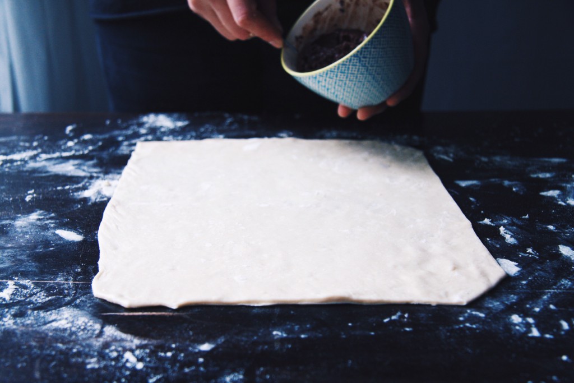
Query: Report the longest visible dimension of the square of dough.
A: 34.0 cm B: 55.9 cm
Result: A
